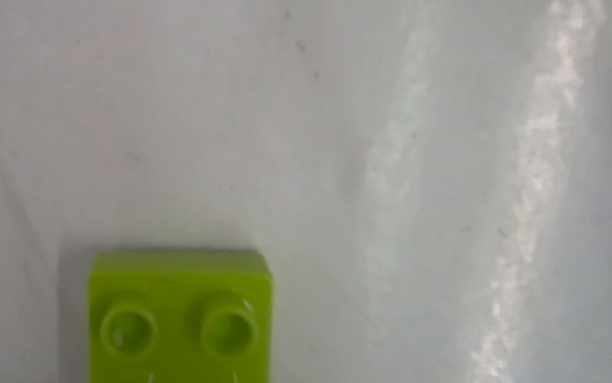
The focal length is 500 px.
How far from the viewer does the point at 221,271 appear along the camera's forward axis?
7.9cm

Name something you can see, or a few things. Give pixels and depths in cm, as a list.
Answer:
- long lime-green lego brick (179, 338): 7.9 cm

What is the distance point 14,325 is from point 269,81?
2.64 inches

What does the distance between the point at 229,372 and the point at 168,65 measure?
5.0 cm

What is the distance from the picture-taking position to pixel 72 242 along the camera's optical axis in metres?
0.09

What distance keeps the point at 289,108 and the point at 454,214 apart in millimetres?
34

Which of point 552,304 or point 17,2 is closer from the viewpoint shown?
point 17,2

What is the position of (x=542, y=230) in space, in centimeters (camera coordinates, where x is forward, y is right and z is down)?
(10.2, 3.9, 0.6)

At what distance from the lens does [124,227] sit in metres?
0.09

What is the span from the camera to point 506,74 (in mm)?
95

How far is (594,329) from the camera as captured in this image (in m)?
0.11

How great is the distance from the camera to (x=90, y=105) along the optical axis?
0.08 metres

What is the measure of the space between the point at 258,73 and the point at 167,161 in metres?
0.02

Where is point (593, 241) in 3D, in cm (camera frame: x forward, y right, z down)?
(10.3, 4.7, 0.8)

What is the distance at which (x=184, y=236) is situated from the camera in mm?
92

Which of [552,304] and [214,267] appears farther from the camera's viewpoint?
[552,304]

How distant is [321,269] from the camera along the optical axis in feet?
0.32
